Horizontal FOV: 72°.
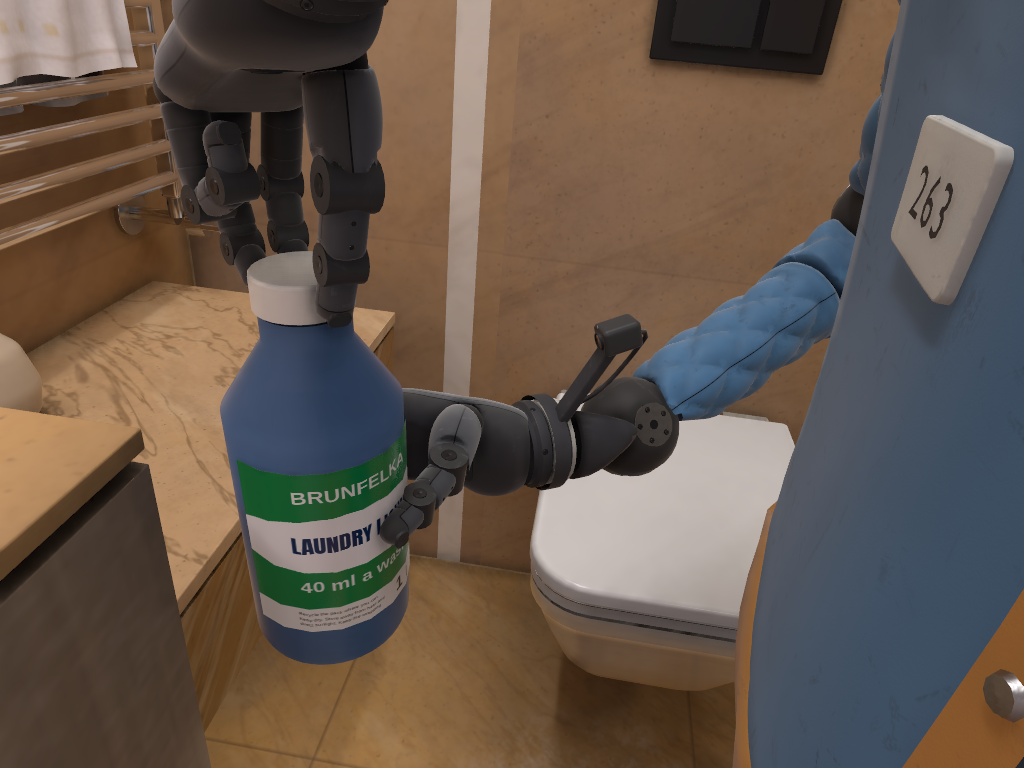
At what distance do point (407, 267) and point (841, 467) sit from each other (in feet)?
3.395

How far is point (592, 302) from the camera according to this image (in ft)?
3.908

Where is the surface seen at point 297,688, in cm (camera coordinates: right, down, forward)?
(-36.8, 52.3, 121.2)

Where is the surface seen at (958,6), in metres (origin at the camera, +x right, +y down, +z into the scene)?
(0.134, -0.114, 0.213)

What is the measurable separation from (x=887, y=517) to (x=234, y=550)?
2.025ft

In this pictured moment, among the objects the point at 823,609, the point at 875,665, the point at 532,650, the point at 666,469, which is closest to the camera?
the point at 875,665

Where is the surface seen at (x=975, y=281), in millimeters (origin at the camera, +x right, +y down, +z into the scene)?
(115, -25, 175)

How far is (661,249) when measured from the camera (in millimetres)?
1132

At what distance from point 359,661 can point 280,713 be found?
0.511ft

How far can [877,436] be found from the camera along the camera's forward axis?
215 millimetres

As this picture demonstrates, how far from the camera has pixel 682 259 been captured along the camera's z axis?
44.69 inches

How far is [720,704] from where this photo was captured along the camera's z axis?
1.250 m

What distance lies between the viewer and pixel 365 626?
392 mm

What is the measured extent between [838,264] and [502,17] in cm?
68.1

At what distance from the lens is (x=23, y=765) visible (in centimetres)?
30.2

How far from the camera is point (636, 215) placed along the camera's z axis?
1.113m

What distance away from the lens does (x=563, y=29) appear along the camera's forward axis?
3.297 feet

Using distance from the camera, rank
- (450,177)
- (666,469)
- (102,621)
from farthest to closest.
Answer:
(450,177), (666,469), (102,621)

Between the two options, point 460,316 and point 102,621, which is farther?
point 460,316

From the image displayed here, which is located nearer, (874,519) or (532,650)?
(874,519)

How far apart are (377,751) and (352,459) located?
97.1cm

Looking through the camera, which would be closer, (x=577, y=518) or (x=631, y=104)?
(x=577, y=518)

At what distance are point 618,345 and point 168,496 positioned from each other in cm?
49.5
